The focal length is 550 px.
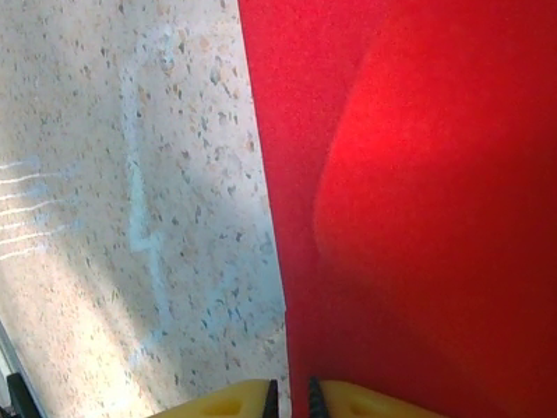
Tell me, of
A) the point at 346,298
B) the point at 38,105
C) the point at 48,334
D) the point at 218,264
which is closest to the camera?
the point at 346,298

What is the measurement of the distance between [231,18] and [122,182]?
79 millimetres

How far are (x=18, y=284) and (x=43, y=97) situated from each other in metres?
0.196

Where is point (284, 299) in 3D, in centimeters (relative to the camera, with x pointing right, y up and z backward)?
(0.1, -1.7, -10.2)

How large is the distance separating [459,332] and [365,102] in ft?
0.103

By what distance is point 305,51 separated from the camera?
0.264 ft

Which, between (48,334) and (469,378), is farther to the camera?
(48,334)

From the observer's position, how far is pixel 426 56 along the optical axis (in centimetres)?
6.3

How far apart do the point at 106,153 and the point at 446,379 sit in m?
0.130

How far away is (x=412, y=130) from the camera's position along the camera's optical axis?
0.066 metres

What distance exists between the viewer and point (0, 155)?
316mm

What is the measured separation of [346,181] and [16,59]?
8.38 inches

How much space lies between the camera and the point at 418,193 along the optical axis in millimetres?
68

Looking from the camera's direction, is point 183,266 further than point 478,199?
Yes

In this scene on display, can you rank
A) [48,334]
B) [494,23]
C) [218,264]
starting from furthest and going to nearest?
[48,334] → [218,264] → [494,23]

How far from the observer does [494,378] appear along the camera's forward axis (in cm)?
6.5

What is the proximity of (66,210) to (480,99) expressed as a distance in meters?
0.198

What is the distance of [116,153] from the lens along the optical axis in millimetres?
163

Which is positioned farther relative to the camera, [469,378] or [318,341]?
[318,341]

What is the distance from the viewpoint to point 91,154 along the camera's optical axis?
0.182m

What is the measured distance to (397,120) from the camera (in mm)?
68

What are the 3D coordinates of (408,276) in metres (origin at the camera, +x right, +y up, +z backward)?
(0.017, -0.009, -0.072)

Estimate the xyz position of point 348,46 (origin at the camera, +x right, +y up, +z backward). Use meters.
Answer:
(0.009, 0.022, -0.074)
